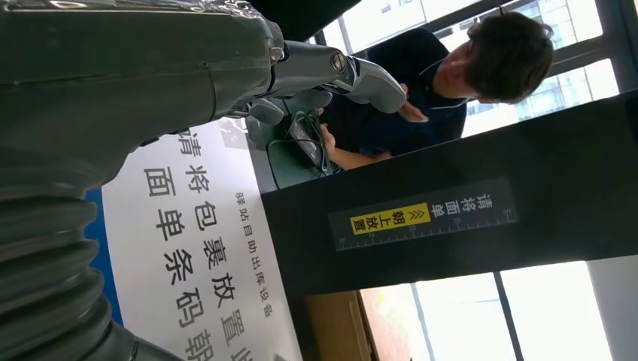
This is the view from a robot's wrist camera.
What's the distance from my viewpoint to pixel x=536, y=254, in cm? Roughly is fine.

32 cm.

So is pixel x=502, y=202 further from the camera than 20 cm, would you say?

Yes.

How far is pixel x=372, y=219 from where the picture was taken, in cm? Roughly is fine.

38 cm.

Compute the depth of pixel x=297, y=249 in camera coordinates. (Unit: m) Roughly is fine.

0.42 m.

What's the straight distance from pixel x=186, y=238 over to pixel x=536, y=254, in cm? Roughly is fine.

34 cm.

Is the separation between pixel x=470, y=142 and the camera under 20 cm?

No.

